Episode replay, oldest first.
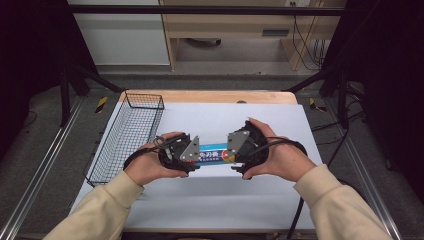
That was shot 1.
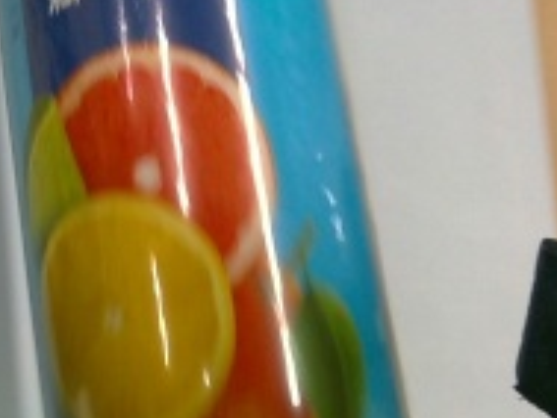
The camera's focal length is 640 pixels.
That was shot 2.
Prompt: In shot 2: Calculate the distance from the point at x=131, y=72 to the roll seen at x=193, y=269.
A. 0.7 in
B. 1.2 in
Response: B

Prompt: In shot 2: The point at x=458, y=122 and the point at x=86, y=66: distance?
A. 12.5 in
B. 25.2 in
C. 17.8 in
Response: A

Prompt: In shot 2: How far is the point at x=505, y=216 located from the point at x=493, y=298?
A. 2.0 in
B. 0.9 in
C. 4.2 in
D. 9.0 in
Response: A

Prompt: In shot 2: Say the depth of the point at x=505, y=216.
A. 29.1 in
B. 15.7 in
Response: B

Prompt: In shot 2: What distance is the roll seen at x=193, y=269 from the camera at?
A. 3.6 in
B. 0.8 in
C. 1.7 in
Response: A

